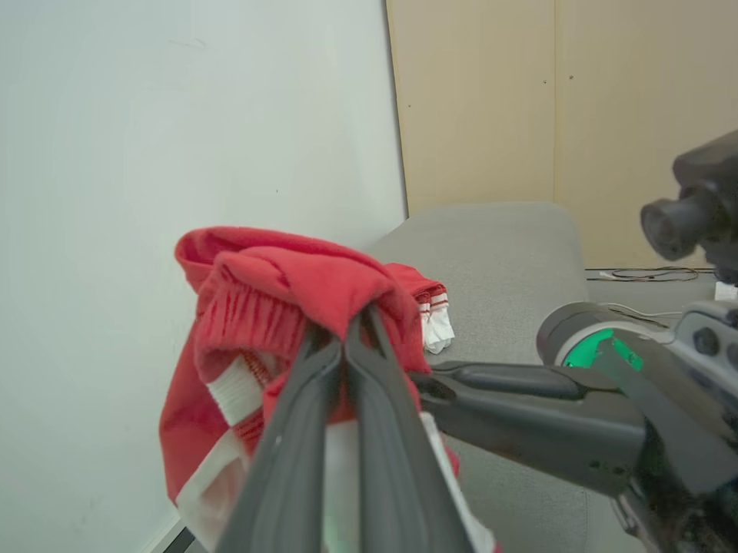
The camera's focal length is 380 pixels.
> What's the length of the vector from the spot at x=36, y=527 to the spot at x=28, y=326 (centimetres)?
25.8 cm
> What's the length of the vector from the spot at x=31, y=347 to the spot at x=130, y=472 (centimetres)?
25.3 cm
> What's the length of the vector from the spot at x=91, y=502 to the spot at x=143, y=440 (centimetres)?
10.8 cm
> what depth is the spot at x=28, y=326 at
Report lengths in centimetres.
40.7 cm
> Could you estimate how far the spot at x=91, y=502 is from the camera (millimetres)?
469 mm
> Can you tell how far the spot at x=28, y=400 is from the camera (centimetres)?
40.8 cm
